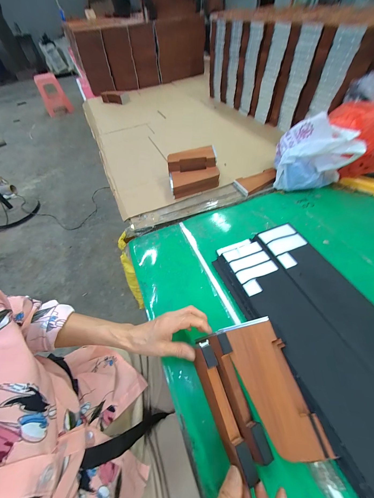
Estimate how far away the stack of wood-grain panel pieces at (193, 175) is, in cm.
61.4
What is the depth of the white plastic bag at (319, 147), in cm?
55.4
